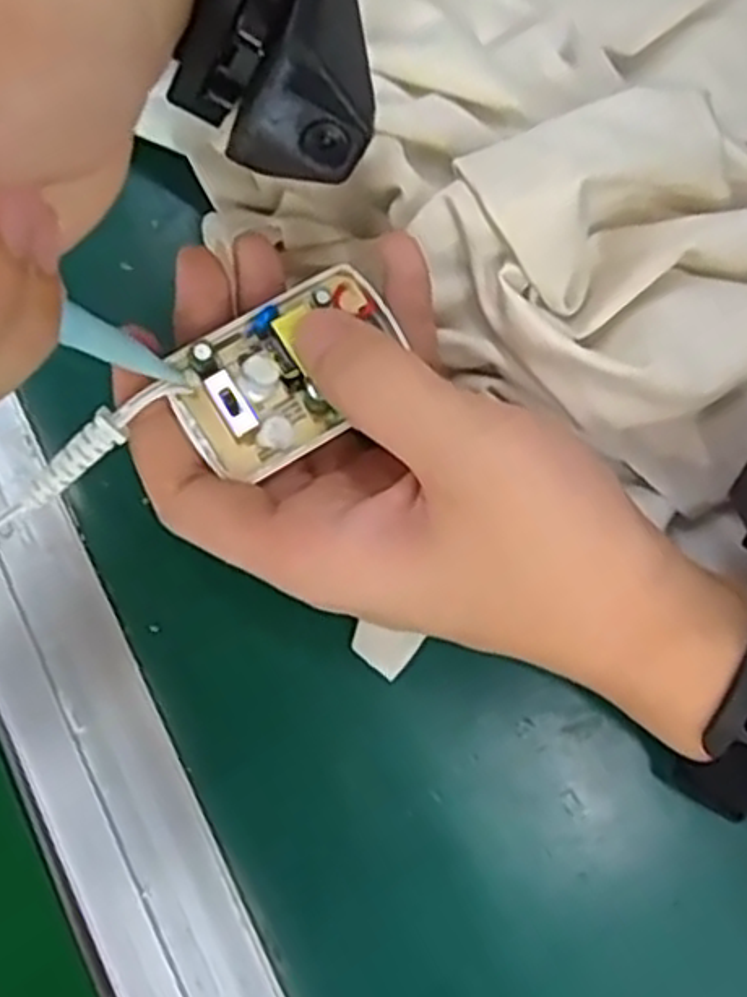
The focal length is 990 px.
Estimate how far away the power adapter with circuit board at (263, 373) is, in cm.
25.1
